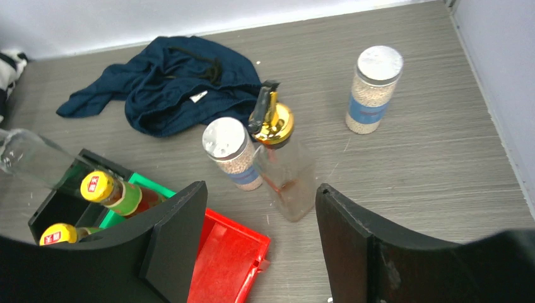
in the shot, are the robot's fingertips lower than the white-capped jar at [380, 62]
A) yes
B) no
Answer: A
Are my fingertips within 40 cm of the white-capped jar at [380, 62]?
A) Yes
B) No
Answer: A
